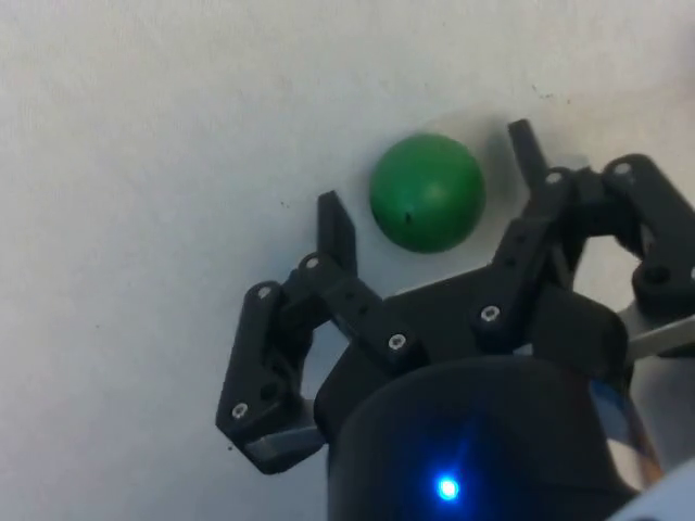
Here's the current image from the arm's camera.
**does the ball near (426,192) sit further than 0.5 m away from the lens
[1] Yes [2] No**
[2] No

**What depth would a depth sensor at the camera report for the point at (658,67)?
[1] 0.24 m [2] 0.49 m**
[1] 0.24 m

**Give me the depth of the point at (429,176).
[1] 0.23 m [2] 0.42 m**
[1] 0.23 m

**Give me the direct distance from the point at (658,67) to the point at (429,176).
[1] 0.40 m [2] 0.19 m [3] 0.10 m [4] 0.05 m**
[3] 0.10 m

**Order the point at (355,119) and the point at (139,367) by distance to the camera: which is closest?
[1] the point at (139,367) [2] the point at (355,119)**
[2] the point at (355,119)

**Along the viewing direction, how far away is the point at (67,155)?
[1] 0.27 m [2] 0.12 m**
[1] 0.27 m

